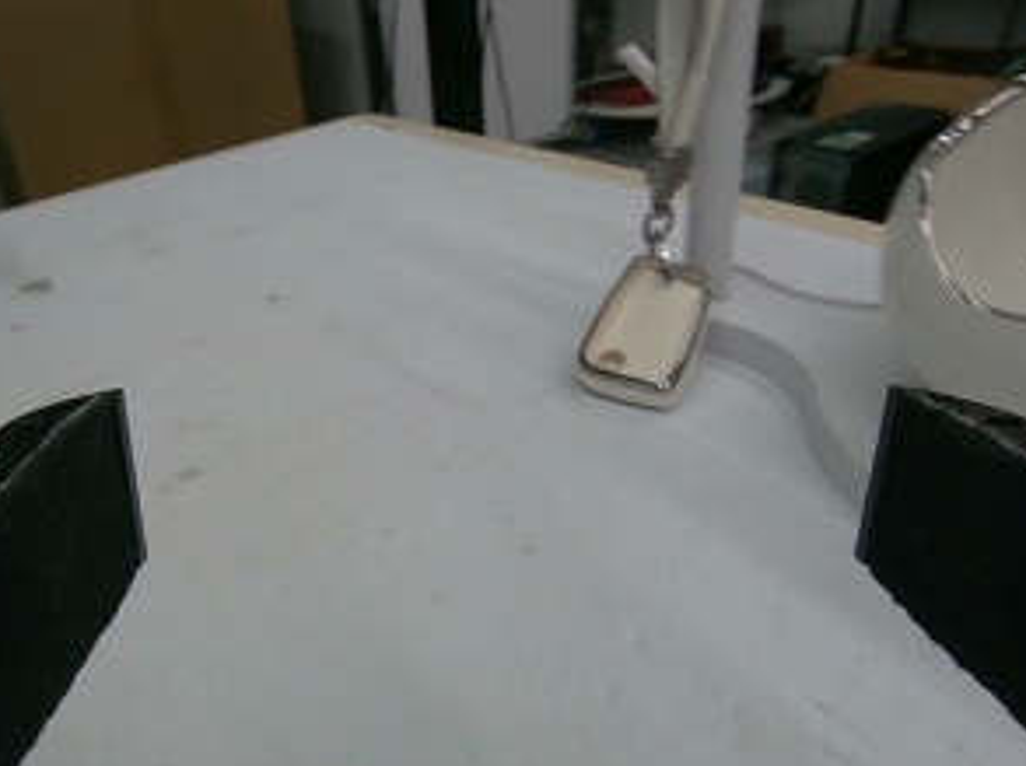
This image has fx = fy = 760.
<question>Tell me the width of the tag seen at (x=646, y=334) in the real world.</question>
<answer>0.041 m.</answer>
